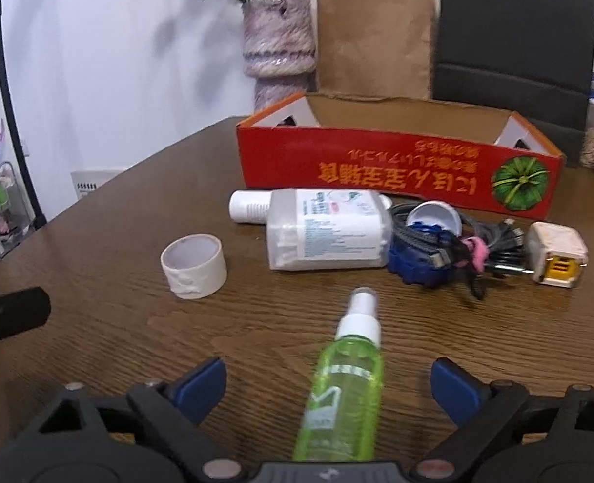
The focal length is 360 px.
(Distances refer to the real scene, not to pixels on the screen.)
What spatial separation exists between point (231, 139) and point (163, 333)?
0.44 metres

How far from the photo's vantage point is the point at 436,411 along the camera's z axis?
0.15m

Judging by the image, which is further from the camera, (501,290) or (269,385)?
(501,290)

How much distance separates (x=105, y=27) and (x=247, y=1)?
1.782 feet

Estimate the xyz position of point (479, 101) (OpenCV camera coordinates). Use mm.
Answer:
(274, -225, 482)

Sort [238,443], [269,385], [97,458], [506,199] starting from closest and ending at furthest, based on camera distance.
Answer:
[97,458]
[238,443]
[269,385]
[506,199]

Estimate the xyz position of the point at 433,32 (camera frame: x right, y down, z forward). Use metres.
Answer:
(0.222, -0.365, 0.516)

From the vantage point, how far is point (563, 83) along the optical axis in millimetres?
403

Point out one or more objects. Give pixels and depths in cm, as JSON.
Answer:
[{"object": "green spray bottle", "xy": [347, 393], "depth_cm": 13.5}]

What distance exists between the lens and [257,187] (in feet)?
1.30

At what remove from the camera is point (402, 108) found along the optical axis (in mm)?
504

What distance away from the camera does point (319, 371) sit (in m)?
0.15

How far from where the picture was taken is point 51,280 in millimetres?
281

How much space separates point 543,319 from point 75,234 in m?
0.44

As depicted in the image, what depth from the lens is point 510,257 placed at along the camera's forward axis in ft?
0.74

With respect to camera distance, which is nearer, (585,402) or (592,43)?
(585,402)

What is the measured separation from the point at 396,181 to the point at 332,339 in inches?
7.64

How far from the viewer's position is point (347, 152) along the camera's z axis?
0.34 meters
